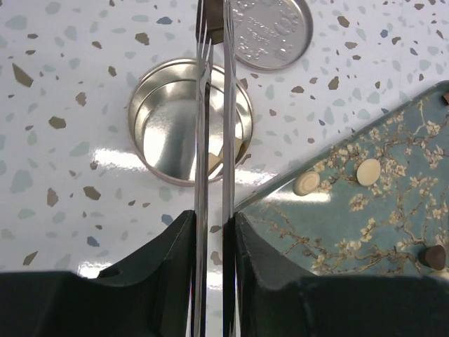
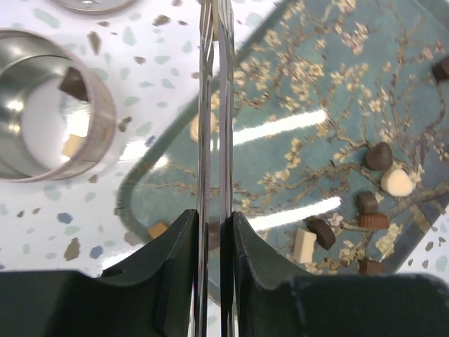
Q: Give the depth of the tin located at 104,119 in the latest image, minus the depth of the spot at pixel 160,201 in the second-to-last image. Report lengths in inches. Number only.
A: -2.1
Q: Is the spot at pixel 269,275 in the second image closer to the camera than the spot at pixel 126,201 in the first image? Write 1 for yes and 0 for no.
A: 1
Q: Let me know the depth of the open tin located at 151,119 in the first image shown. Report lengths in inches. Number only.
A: 13.2
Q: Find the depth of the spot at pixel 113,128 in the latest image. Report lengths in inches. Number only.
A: 11.8
